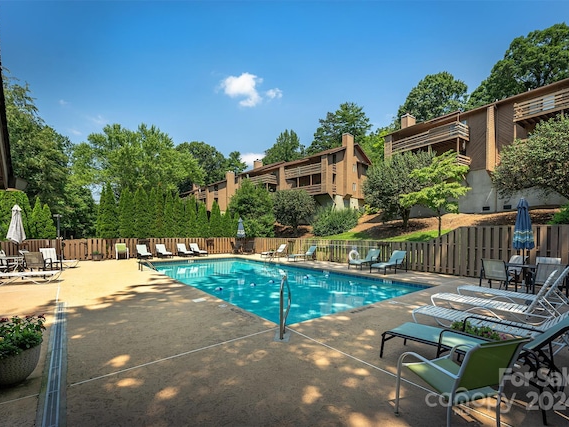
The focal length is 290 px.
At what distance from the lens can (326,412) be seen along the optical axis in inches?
100

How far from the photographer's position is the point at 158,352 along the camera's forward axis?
3856 mm

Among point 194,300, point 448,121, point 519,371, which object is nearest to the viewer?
point 519,371

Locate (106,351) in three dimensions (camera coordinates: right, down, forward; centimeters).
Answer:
(-243, 188, 390)

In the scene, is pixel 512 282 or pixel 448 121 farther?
pixel 448 121

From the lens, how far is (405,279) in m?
9.74

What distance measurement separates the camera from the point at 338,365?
3.46m

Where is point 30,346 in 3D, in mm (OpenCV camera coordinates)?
(-2637, 1379, 2960)

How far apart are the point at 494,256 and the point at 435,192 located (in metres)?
7.59

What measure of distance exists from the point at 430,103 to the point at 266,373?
42.1m

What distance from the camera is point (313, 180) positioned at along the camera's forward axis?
105 feet

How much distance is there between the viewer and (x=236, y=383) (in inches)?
119

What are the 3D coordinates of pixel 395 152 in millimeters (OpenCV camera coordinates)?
(8874, -4897, 23130)

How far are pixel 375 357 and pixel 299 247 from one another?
1393 centimetres

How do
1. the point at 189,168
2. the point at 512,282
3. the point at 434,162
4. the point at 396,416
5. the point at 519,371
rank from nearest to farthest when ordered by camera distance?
1. the point at 396,416
2. the point at 519,371
3. the point at 512,282
4. the point at 434,162
5. the point at 189,168

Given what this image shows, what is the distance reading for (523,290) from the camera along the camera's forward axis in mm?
7934

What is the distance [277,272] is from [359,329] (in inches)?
379

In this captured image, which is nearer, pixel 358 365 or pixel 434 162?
pixel 358 365

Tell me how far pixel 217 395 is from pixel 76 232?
3547 centimetres

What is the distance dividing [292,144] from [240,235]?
32308 mm

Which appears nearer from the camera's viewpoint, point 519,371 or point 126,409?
point 126,409

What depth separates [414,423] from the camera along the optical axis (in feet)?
7.85

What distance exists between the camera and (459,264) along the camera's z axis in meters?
10.4
